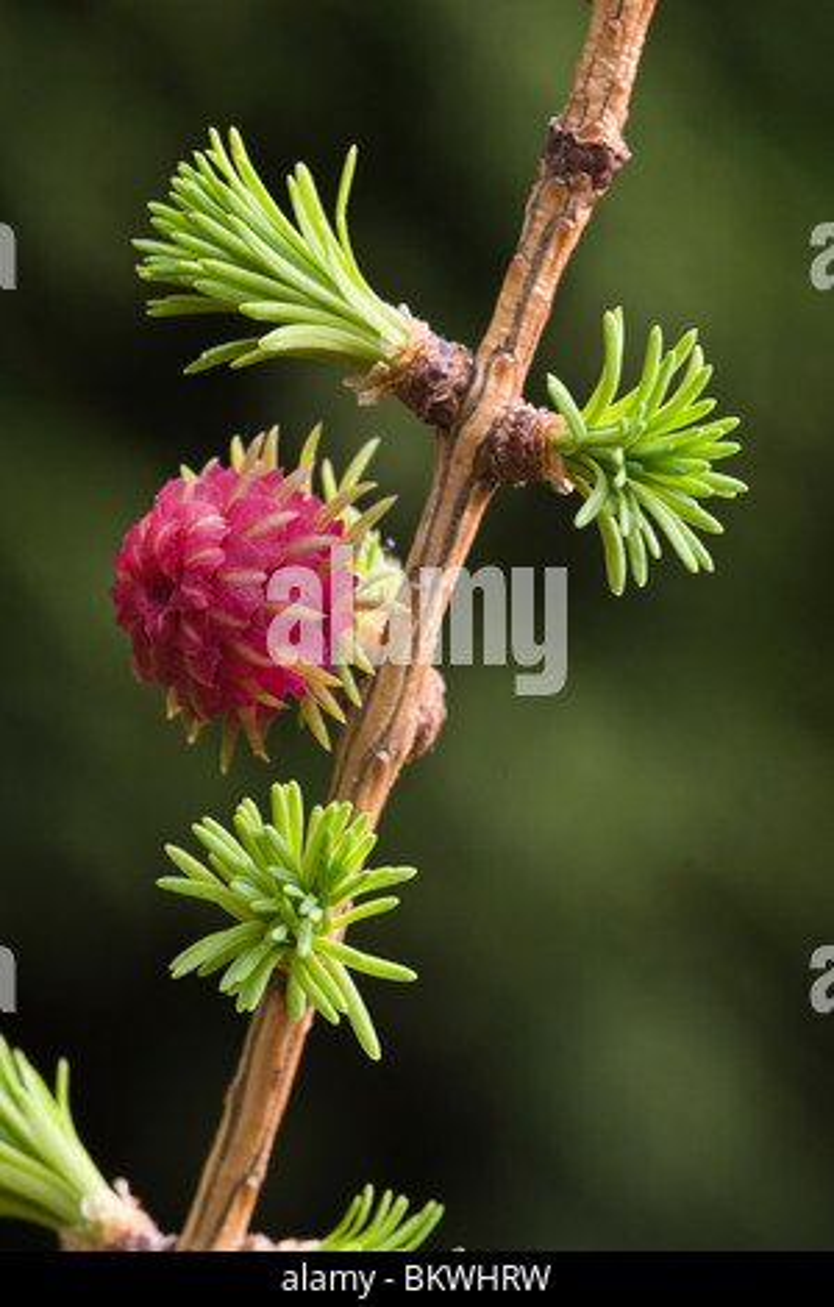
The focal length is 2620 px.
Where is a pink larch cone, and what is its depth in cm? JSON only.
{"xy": [234, 593], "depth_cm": 12.8}
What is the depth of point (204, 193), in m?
0.137
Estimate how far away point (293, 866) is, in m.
0.131
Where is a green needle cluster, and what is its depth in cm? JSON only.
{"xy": [646, 457], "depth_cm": 13.1}
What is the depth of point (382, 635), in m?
0.136
